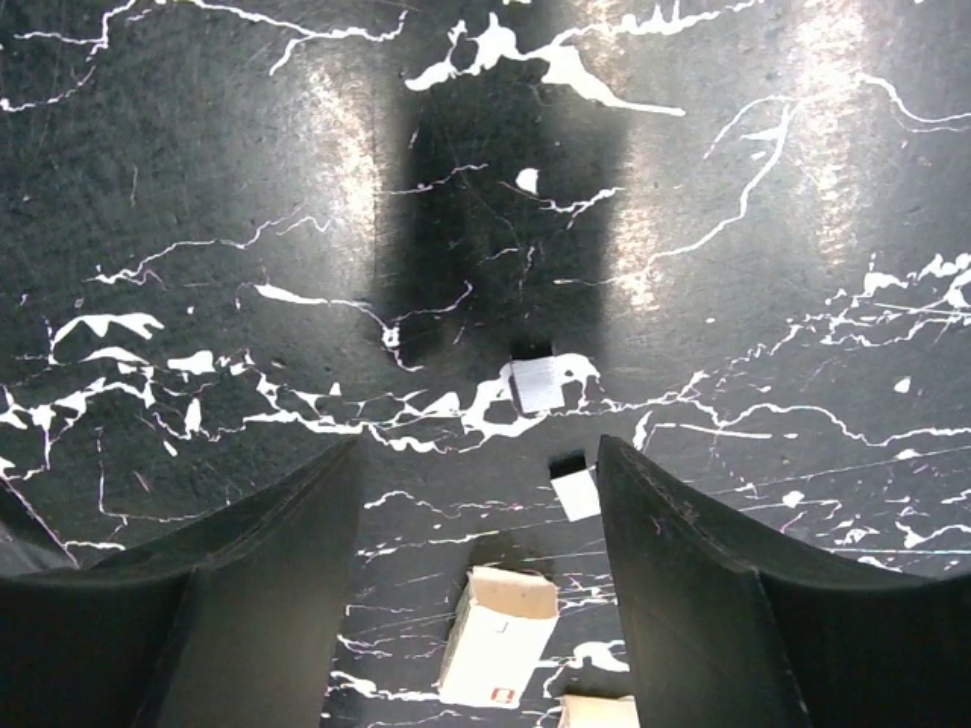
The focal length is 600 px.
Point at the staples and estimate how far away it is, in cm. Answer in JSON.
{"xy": [536, 382], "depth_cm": 16.8}
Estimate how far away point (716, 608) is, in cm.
7.1
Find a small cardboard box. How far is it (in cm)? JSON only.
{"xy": [498, 637], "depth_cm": 20.6}
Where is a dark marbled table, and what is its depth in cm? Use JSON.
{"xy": [228, 182], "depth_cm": 15.0}
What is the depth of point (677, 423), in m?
0.182
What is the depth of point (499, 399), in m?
0.180
